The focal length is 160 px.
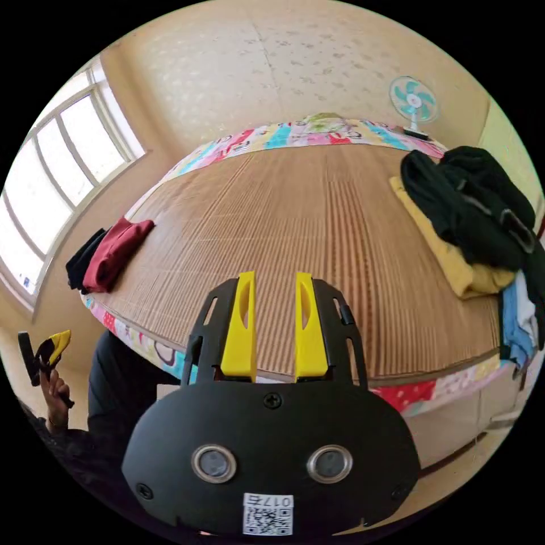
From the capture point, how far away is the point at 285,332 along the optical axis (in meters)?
0.180

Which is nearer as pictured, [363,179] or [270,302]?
[270,302]

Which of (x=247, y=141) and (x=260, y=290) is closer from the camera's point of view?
(x=260, y=290)

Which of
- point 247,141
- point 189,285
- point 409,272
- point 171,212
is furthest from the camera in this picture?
point 247,141

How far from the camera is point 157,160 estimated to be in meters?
0.978

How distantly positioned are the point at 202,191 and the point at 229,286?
0.499 meters

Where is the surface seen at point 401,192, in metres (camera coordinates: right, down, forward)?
(0.266, -0.181, 0.238)

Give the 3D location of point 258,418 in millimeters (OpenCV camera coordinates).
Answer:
(-5, 44, 39)

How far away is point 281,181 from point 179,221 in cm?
30.1

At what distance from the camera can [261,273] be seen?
0.230 metres

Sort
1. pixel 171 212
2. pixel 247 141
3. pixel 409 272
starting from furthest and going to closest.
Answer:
pixel 247 141
pixel 171 212
pixel 409 272

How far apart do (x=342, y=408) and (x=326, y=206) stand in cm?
30.8

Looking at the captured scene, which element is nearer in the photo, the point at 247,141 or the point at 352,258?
the point at 352,258

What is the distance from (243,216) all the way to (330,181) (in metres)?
0.222

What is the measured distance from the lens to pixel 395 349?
0.137m

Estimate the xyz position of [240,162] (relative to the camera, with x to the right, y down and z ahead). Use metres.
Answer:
(-0.132, -0.459, 0.520)

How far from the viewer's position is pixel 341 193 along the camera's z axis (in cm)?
29.1

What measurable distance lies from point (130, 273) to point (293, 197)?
0.465 meters

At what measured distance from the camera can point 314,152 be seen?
1.442ft

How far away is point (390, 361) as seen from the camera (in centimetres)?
13.2

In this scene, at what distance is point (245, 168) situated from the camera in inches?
18.33

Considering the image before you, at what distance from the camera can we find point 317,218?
0.265m

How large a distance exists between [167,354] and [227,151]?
93.1 cm
